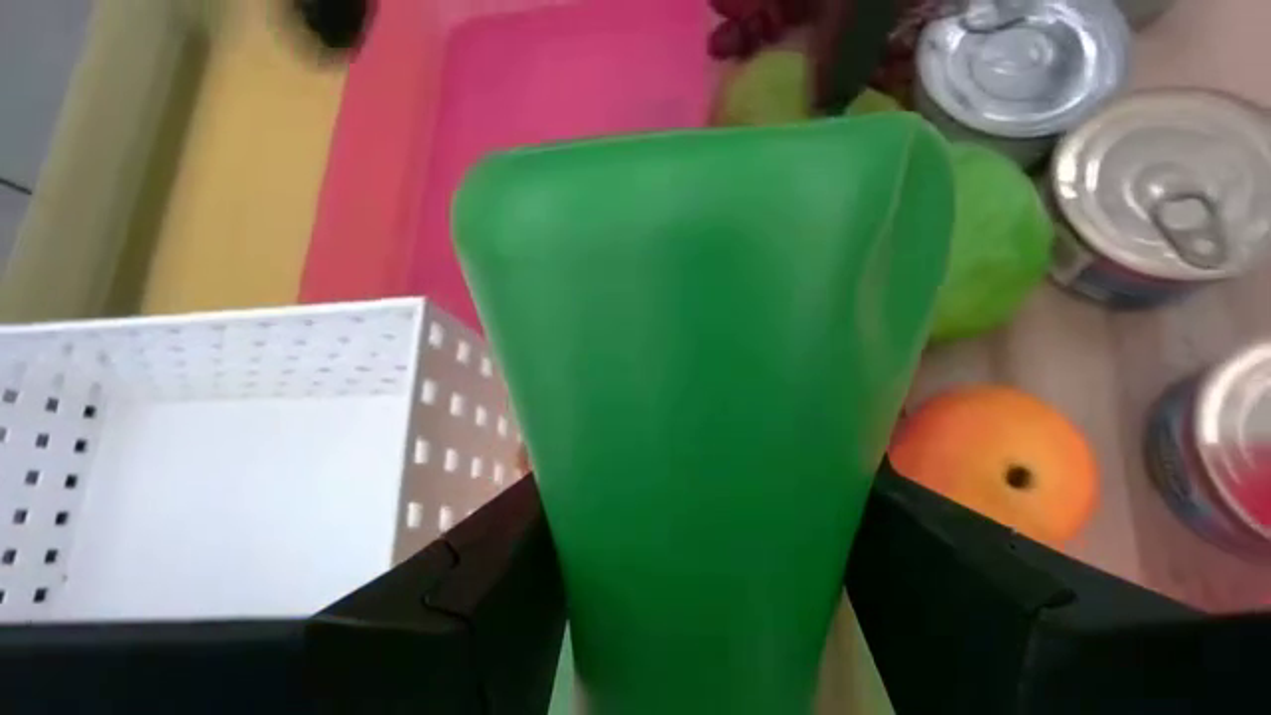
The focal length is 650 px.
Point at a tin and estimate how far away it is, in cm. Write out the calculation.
Pixel: (1158, 199)
Edges: (1159, 90), (1159, 302)
Apparent size = 302 − 90 = 212 px
Actual size ≈ 8.7 cm
Distance from the camera = focal length × actual size / apparent size = 650 × 8.7 / 212 = 26.7 cm
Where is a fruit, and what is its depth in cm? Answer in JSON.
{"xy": [986, 445], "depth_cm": 21.1}
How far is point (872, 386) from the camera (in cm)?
6.8
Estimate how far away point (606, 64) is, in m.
0.375
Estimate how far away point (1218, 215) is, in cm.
24.2
